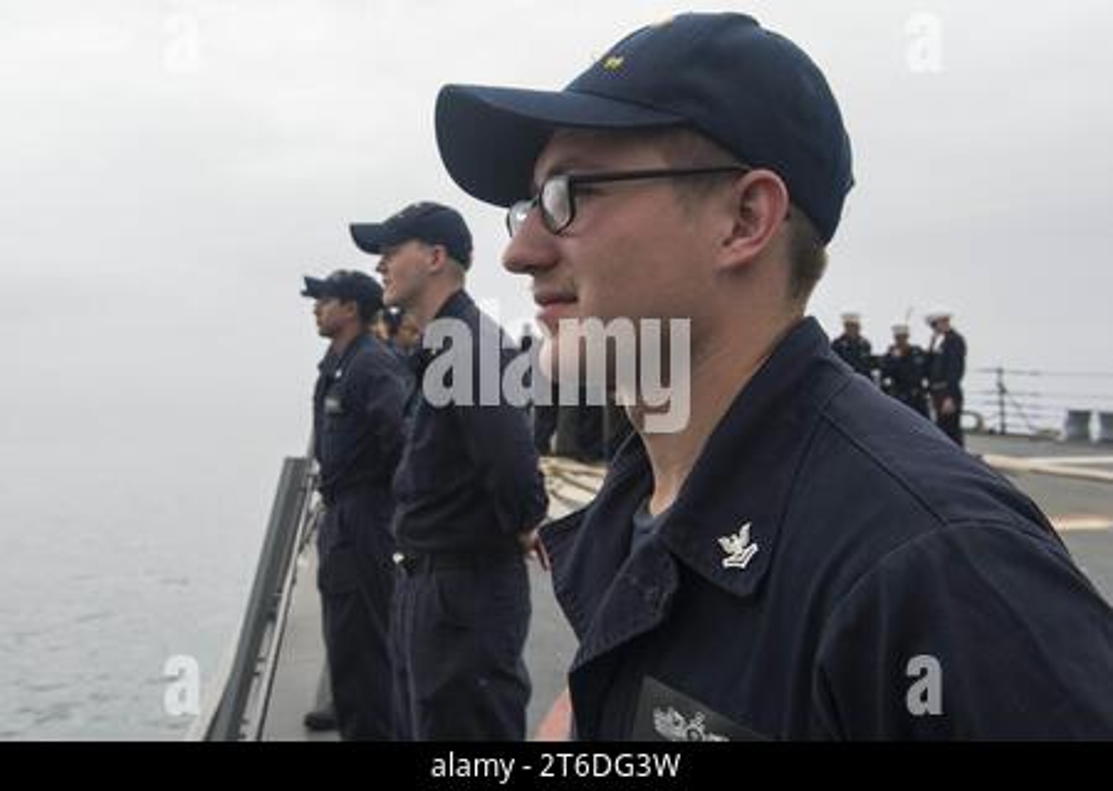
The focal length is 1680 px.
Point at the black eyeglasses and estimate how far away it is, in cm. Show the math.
Position in the image: (567, 186)
Endpoints: (508, 213), (745, 166)
Size in pixels = sqrt((745 - 508)**2 + (213 - 166)**2) = 242 px
True size ~ 15.1 cm
Depth = focal length * true size / size in pixels = 1680 * 15.1 / 242 = 104.8 cm
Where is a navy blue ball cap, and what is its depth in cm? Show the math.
Position in the image: (664, 92)
Endpoints: (436, 117), (837, 107)
Size in pixels = sqrt((837 - 436)**2 + (117 - 107)**2) = 401 px
True size ~ 24.2 cm
Depth = focal length * true size / size in pixels = 1680 * 24.2 / 401 = 101.4 cm
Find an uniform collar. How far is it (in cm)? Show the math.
Position in the image: (713, 488)
Endpoints: (565, 609), (847, 369)
Size in pixels = sqrt((847 - 565)**2 + (609 - 369)**2) = 370 px
True size ~ 21.7 cm
Depth = focal length * true size / size in pixels = 1680 * 21.7 / 370 = 98.5 cm
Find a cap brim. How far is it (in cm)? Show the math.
Position in the image: (520, 132)
Endpoints: (439, 147), (681, 117)
Size in pixels = sqrt((681 - 439)**2 + (147 - 117)**2) = 244 px
True size ~ 16.3 cm
Depth = focal length * true size / size in pixels = 1680 * 16.3 / 244 = 112.2 cm
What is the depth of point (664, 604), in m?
0.970
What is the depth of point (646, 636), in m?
0.984
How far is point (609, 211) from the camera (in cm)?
103.5
